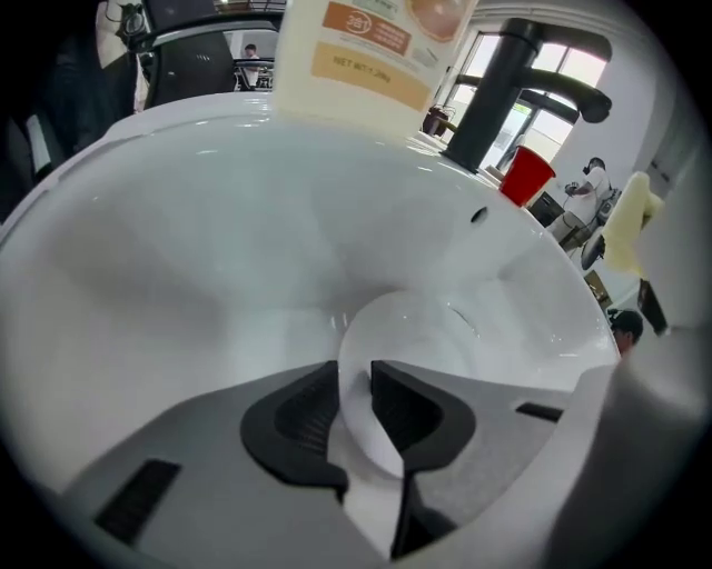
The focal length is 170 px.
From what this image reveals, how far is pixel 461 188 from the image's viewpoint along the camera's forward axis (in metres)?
0.110

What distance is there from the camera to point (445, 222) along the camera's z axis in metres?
0.127

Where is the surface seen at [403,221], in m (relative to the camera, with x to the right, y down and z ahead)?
(0.036, -0.043, 0.114)

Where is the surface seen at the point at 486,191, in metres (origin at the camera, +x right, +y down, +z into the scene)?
(0.124, -0.084, 0.121)

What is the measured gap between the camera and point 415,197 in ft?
0.341

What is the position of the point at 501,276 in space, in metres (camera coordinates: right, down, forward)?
(0.257, -0.009, 0.237)

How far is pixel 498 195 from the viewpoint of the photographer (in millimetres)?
131

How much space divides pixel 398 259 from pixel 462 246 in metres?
0.077

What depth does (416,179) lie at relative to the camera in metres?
0.096

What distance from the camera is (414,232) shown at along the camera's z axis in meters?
0.124

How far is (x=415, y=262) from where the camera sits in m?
0.146

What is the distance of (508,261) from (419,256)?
0.208 m

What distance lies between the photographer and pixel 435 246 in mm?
140

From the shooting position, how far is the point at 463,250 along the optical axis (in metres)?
0.157

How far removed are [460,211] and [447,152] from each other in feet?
0.229

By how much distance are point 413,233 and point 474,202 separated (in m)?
0.069
